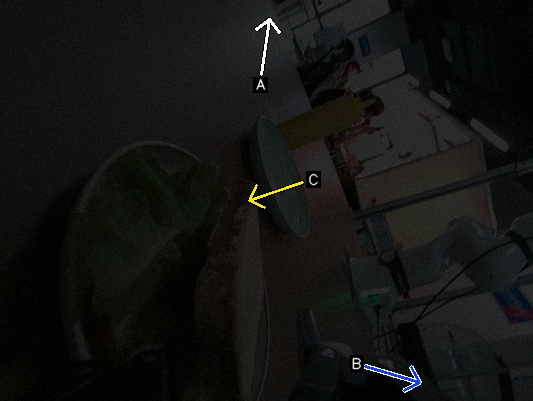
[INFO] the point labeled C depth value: 197 mm
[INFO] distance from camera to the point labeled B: 96 mm
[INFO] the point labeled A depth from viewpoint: 1144 mm
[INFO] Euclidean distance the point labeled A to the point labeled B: 1268 mm
